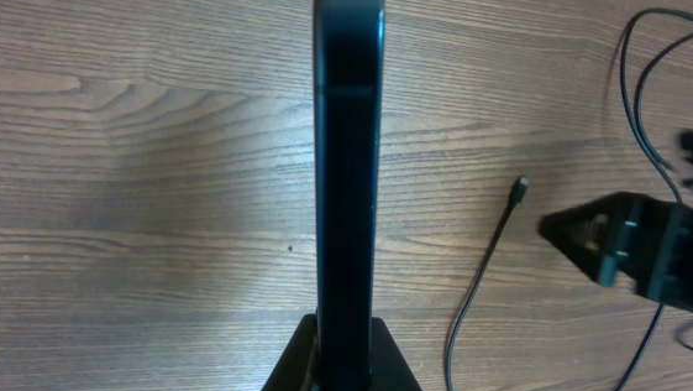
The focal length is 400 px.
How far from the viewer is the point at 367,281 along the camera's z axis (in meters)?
0.068

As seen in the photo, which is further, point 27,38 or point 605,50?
point 605,50

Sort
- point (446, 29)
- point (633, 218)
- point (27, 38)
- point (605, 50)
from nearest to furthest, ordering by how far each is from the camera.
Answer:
point (633, 218) → point (27, 38) → point (446, 29) → point (605, 50)

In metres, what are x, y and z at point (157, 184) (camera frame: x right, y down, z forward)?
(-0.159, -0.009, 0.338)

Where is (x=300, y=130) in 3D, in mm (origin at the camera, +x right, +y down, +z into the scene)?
(-41, -59, 364)

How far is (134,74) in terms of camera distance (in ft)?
1.073

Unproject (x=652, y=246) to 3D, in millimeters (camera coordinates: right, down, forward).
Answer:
(201, 34, 260)

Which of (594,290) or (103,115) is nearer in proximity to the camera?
(103,115)

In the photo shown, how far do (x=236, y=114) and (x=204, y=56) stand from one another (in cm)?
5.5

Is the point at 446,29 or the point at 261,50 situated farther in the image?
the point at 446,29

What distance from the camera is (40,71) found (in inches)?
12.24

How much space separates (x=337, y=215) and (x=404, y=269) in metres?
0.349

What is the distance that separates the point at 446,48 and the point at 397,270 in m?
0.223

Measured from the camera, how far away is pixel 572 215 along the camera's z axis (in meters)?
0.318

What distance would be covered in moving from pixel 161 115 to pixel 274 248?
0.488 feet

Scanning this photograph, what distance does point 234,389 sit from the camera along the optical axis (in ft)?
1.209

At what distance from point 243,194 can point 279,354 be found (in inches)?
6.03

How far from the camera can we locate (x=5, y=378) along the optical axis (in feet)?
1.057

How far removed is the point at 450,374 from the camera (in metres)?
0.423

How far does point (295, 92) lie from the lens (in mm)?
361

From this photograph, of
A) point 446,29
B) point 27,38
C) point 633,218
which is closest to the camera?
point 633,218

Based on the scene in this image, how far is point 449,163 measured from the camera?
40.3cm

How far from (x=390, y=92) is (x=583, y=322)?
348 millimetres
